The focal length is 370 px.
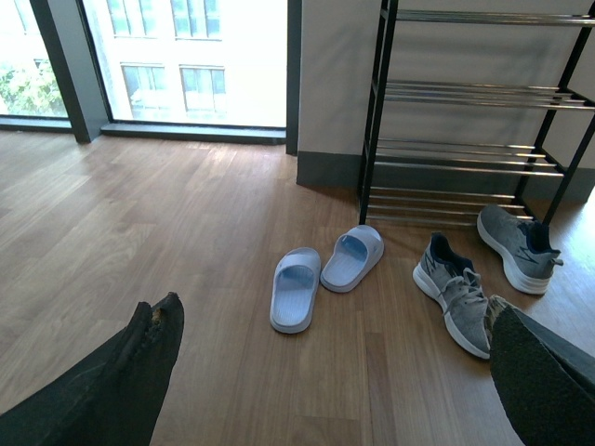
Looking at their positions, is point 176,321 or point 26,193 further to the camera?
point 26,193

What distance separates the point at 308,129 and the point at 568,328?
2.856ft

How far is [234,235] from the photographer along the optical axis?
99.9 centimetres

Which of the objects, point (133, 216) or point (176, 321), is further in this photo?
point (133, 216)

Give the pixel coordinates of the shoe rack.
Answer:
(465, 93)

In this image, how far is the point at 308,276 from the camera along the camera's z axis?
0.81 meters

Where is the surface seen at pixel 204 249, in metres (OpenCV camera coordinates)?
(-0.234, 0.054, 0.945)

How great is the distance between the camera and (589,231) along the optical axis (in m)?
1.05

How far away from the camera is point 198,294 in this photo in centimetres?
80.7

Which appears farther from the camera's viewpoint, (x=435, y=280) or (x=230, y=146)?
(x=230, y=146)

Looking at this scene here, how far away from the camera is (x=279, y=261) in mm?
901

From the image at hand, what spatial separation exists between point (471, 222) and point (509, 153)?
0.985 feet

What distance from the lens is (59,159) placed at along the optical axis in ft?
4.89

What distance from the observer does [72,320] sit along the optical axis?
74.4 centimetres

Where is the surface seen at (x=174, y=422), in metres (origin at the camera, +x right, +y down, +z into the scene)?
(-0.195, 0.308, 0.585)

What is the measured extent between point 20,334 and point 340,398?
0.62m

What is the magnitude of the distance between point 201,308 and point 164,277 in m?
0.15

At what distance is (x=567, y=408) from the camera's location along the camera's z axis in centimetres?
7.2
